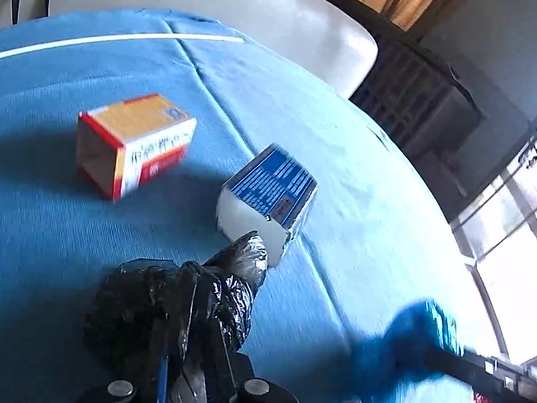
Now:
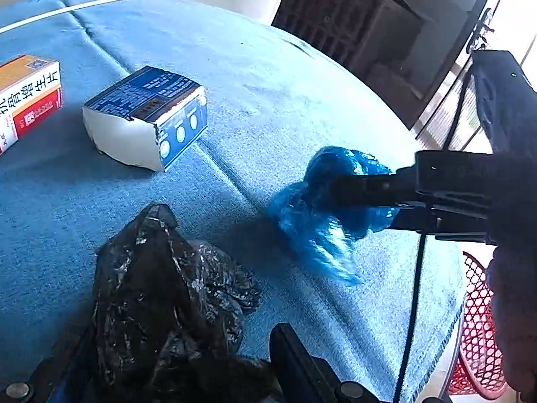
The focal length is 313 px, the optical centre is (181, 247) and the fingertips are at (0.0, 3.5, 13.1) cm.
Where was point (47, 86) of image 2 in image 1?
[180, 142]
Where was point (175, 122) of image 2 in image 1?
[298, 225]
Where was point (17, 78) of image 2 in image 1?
[155, 126]
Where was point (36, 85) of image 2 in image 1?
[172, 140]
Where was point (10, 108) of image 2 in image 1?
[143, 157]
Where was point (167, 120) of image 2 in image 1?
[295, 225]
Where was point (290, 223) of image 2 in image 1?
[375, 357]
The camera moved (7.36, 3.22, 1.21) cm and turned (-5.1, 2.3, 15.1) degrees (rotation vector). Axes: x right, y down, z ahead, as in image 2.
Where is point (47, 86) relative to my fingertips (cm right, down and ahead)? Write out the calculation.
In image 1: (180, 142)
Lens distortion: too large to triangulate
Estimated depth: about 21.4 cm
Right of the camera: about -10.9 cm
Down from the camera: about -13.2 cm
From the fingertips = (right, down, depth) - fingertips = (-10.9, -13.2, 21.4) - (0.0, 3.5, 13.1) = (-10.9, -16.7, 8.3) cm
Between the fingers? no
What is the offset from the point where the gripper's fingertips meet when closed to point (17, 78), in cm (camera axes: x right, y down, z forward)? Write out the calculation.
In image 1: (155, 126)
Lens distortion: too large to triangulate
Estimated depth: about 18.9 cm
Right of the camera: about -12.5 cm
Down from the camera: about -12.8 cm
From the fingertips = (right, down, depth) - fingertips = (-12.5, -12.8, 18.9) - (0.0, 3.5, 13.1) = (-12.5, -16.3, 5.8) cm
Between the fingers? no
